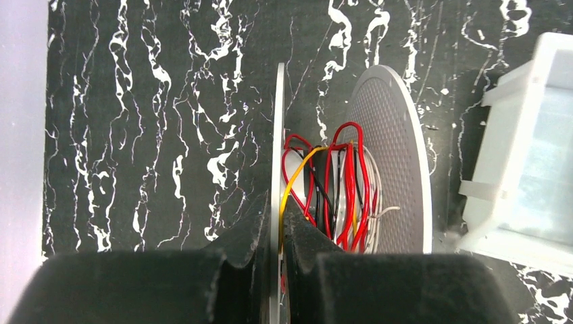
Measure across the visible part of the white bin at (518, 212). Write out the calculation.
Physical size ≈ 16.7 cm
Edges: (516, 68), (516, 262)
Size in pixels = 262 - 68 = 194 px
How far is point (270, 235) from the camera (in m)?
0.10
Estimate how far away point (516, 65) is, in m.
0.28
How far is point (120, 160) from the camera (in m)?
0.37
